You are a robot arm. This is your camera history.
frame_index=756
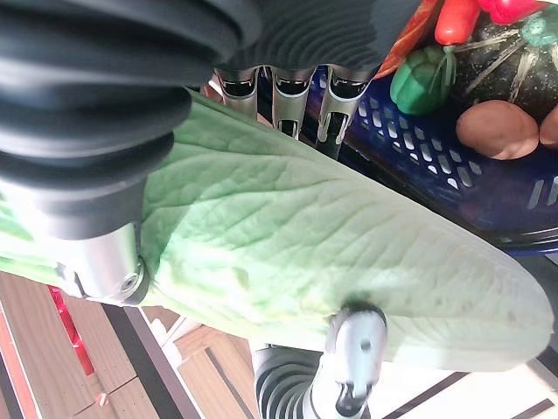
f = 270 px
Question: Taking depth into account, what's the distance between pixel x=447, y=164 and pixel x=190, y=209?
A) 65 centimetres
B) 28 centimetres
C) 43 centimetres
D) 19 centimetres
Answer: C)

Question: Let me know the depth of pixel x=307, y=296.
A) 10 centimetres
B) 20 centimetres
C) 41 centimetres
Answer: A)

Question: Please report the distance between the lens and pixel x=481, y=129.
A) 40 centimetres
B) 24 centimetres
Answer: A)

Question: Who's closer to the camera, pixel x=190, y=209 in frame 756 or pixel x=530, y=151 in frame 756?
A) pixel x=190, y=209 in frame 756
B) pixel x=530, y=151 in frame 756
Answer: A)

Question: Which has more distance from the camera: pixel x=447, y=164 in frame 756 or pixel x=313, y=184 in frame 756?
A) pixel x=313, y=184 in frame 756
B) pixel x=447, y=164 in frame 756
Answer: B)

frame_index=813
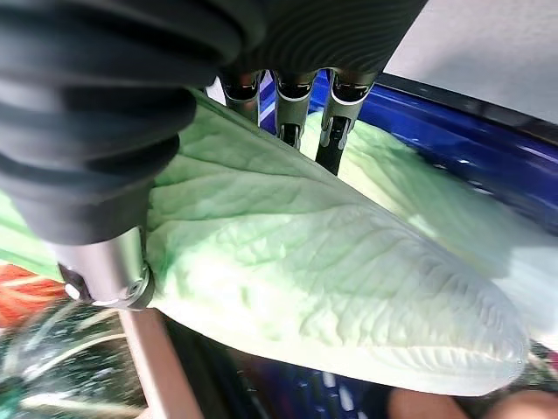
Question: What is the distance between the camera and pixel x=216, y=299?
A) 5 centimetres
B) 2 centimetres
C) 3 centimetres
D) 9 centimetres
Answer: D)

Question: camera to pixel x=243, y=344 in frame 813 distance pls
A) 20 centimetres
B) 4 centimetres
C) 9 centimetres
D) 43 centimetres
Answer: C)

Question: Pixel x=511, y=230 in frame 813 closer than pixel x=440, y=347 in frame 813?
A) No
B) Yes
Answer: A)

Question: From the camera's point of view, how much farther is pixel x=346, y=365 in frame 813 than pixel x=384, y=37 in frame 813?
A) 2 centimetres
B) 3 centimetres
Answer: B)

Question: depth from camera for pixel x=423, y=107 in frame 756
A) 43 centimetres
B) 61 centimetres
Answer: A)

